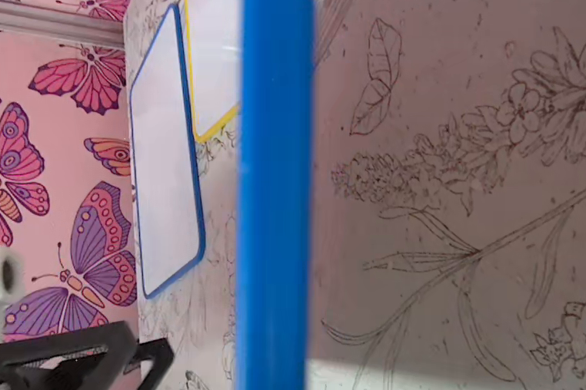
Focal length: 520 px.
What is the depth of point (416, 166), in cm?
27.4
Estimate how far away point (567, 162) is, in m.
0.20
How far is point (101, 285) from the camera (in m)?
0.79
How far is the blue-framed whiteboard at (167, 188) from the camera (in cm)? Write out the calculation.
Physical size ≈ 30.4 cm
Opposite edges: (156, 31), (174, 280)
Apparent size = √((174 - 156)² + (280 - 31)²) = 250 px
Depth = focal length · physical size / apparent size = 520 · 30.4 / 250 = 63.2 cm
